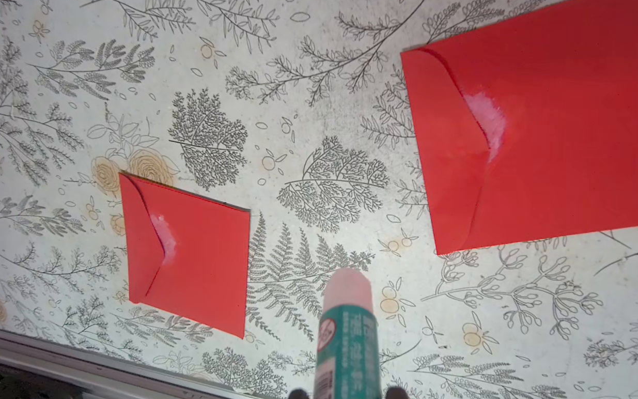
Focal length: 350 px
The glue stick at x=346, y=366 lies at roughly 8.4 cm from the camera.
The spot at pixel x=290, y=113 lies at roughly 20.2 cm from the camera.
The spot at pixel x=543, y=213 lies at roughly 17.4 cm from the camera.
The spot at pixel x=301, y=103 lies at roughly 19.9 cm from the camera.
